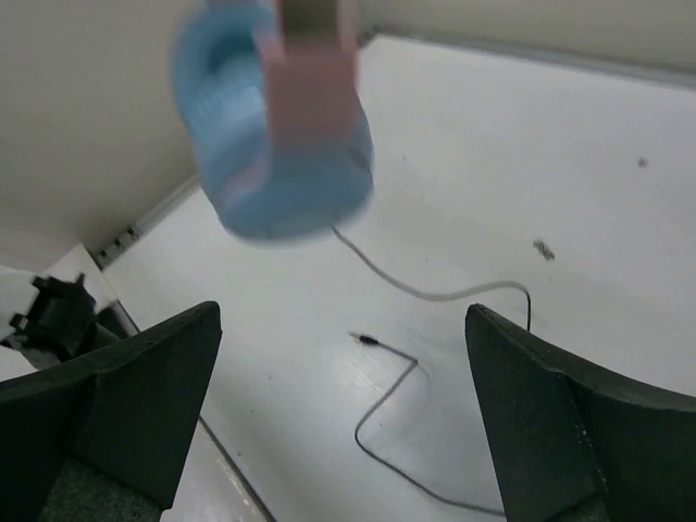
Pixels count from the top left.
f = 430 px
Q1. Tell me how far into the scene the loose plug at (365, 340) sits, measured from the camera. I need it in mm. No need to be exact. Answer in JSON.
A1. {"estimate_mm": 470}

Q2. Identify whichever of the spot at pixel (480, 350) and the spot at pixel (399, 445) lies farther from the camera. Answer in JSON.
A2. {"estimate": "spot at pixel (399, 445)"}

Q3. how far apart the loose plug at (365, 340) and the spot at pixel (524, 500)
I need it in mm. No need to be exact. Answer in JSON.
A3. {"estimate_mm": 375}

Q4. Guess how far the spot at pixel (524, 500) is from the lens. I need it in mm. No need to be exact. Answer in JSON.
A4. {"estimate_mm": 97}

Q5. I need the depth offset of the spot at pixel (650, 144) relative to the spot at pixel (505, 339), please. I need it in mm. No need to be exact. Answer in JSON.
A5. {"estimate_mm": 401}

